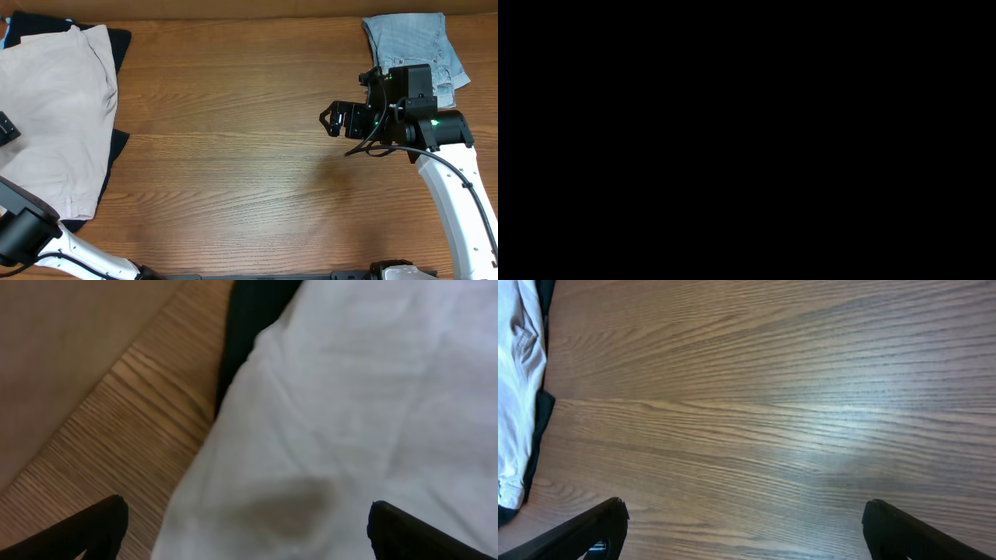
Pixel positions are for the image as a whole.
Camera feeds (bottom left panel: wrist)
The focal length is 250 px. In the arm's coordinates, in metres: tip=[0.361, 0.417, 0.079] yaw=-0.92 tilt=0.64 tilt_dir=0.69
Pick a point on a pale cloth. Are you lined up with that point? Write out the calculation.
Pale cloth: at (351, 397)
Spot straight below the gripper: (250, 493)
Offset right in the image ≈ 0.064 m
Offset up in the image ≈ 0.062 m
Image right, in the arm's axes = (cos(yaw), sin(yaw)) = (cos(-0.92), sin(-0.92)) = (0.606, -0.796)
Image up, in the arm's axes = (-sin(yaw), cos(yaw)) = (0.796, 0.606)
Move = offset right * image right + offset up * image up = 0.064 * (0.606, -0.796) + 0.062 * (0.796, 0.606) = (0.088, -0.013) m
Goal = tip + move = (0.361, 0.417) + (0.088, -0.013) = (0.449, 0.404) m
Length of the move = sqrt(0.088^2 + (-0.013)^2) = 0.089 m
Lined up (within 0.02 m)? 0.089 >= 0.02, so no
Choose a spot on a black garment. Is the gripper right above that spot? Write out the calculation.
Black garment: at (256, 311)
Spot straight below the gripper: (250, 493)
Offset right in the image ≈ 0.002 m
Offset up in the image ≈ 0.135 m
Image right, in the arm's axes = (cos(yaw), sin(yaw)) = (cos(-0.92), sin(-0.92)) = (0.606, -0.796)
Image up, in the arm's axes = (-sin(yaw), cos(yaw)) = (0.796, 0.606)
Move = offset right * image right + offset up * image up = 0.002 * (0.606, -0.796) + 0.135 * (0.796, 0.606) = (0.109, 0.080) m
Goal = tip + move = (0.361, 0.417) + (0.109, 0.080) = (0.470, 0.497) m
Length of the move = sqrt(0.109^2 + 0.080^2) = 0.135 m
Lined up (within 0.02 m)? 0.135 >= 0.02, so no
